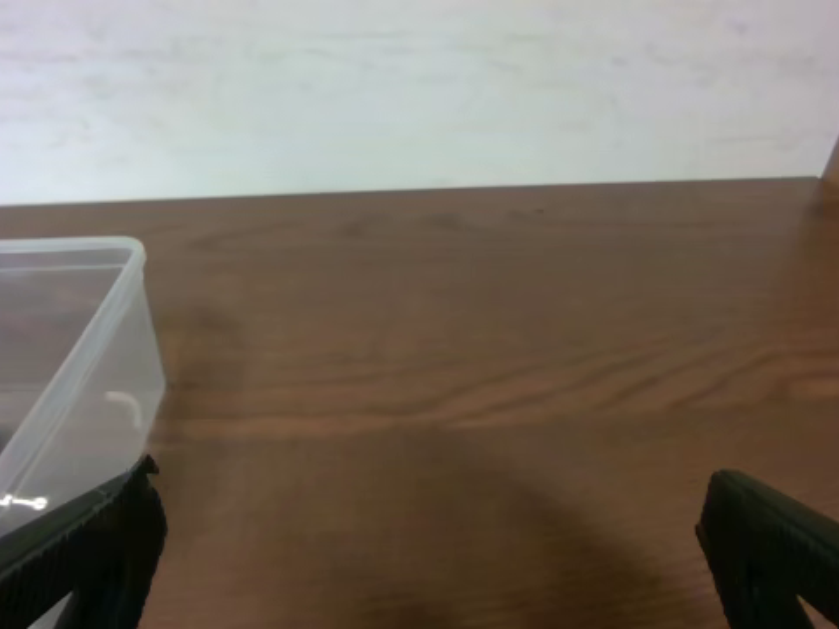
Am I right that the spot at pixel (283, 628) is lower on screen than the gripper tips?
Yes.

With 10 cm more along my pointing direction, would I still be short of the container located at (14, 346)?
Yes.

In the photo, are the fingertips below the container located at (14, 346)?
Yes.

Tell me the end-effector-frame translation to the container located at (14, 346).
24.9 cm left, 8.8 cm down, 22.5 cm forward.

